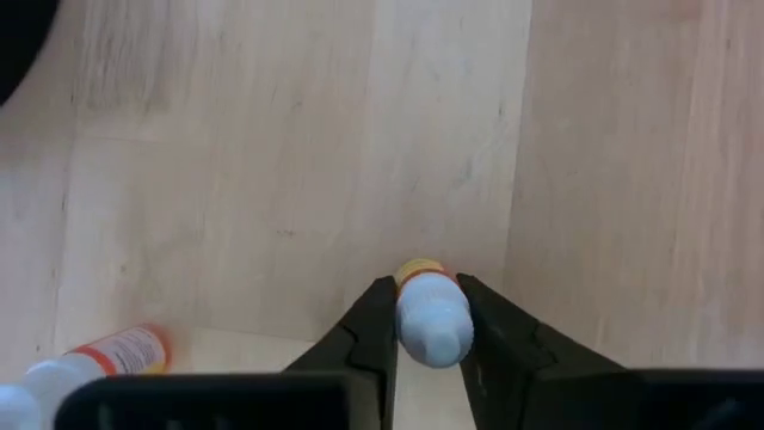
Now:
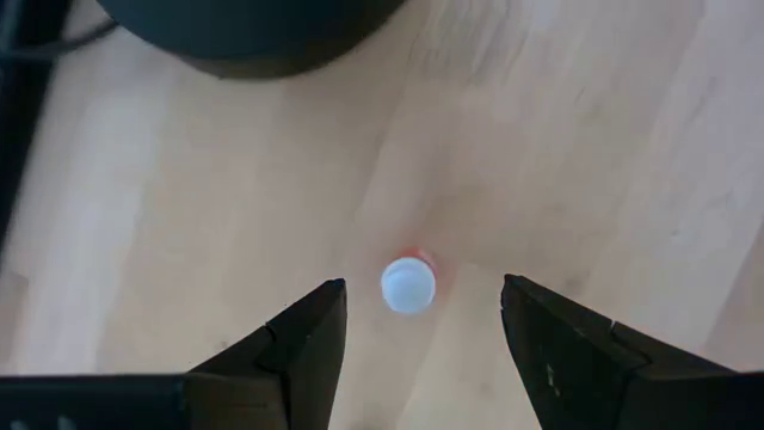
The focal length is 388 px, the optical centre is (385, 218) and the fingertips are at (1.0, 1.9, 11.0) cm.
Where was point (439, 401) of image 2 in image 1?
out of view
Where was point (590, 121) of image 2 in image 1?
[294, 118]
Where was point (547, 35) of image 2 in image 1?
[222, 27]
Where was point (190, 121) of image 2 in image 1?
out of view
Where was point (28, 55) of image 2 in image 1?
out of view
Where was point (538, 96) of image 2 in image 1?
[230, 103]
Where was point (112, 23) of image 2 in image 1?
out of view
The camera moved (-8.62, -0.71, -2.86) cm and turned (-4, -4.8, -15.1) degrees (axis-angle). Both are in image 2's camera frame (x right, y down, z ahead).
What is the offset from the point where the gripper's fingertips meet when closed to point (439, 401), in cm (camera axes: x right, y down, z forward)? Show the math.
Match in image 1: out of view, so can't triangulate
Estimated depth ≈ 15.9 cm
Right of the camera = (x - centre x) × depth / focal length = (439 - 385) × 15.9 / 388 = 2.2 cm
Down from the camera = (y - centre y) × depth / focal length = (401 - 218) × 15.9 / 388 = 7.5 cm
Offset = (right, down, depth) - fingertips = (2.2, 7.5, 15.9) - (1.0, 1.9, 11.0) = (1.2, 5.6, 4.9) cm
Between the fingers? no
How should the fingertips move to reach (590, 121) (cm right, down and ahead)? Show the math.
Match in image 1: (294, 118)
Lens distortion: small
Corrected for the turn = (294, 118) rotated by (4, 4.8, 15.1) degrees = (359, 74)
Shift in x = 359 - 590 = -231 px
Pixels from centre = 359 - 385 = -26 px
Depth = (focal length × move right - pixels from centre × move ahead) / shift = (388 × (-8.62) - (-26) × (-2.86)) / (-231) = (-3344.56 - 74.36) / (-231) = -3418.92 / (-231) = 14.8 cm
Right of the camera = (x - centre x) × depth / focal length = (590 - 385) × 14.8 / 388 = 7.8 cm
Down from the camera = (y - centre y) × depth / focal length = (121 - 218) × 14.8 / 388 = -3.7 cm
Offset = (right, down, depth) - fingertips = (7.8, -3.7, 14.8) - (1.0, 1.9, 11.0) = (6.8, -5.6, 3.8) cm
Between the fingers? no
